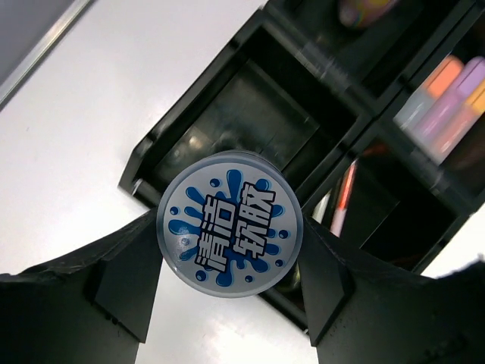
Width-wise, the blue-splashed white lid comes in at 62 millimetres.
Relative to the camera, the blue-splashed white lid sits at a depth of 126 millimetres.
